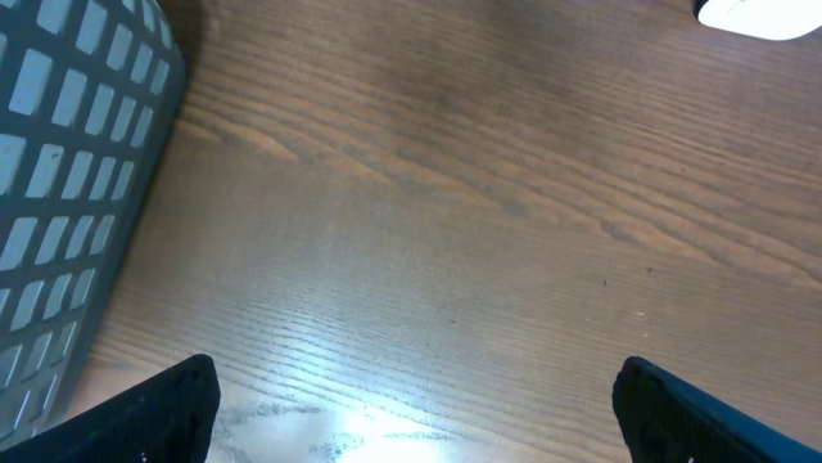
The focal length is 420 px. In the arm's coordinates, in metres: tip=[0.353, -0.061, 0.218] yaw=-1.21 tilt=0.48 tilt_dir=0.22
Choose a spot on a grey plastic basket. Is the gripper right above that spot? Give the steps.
Grey plastic basket: pixel (93, 75)
Spot straight below the gripper: (391, 280)
Offset right in the image ≈ -0.150 m
Offset up in the image ≈ 0.111 m
Image right, in the arm's axes = (cos(yaw), sin(yaw)) = (cos(-1.21), sin(-1.21)) = (0.353, -0.936)
Image up, in the arm's axes = (-sin(yaw), cos(yaw)) = (0.936, 0.353)
Move = offset right × image right + offset up × image up = -0.150 × (0.353, -0.936) + 0.111 × (0.936, 0.353) = (0.051, 0.180) m
Goal = tip + move = (0.353, -0.061) + (0.051, 0.180) = (0.404, 0.119) m
Length of the move = √(0.051² + 0.180²) = 0.187 m
Lined up (within 0.02 m)? 0.187 ≥ 0.02, so no
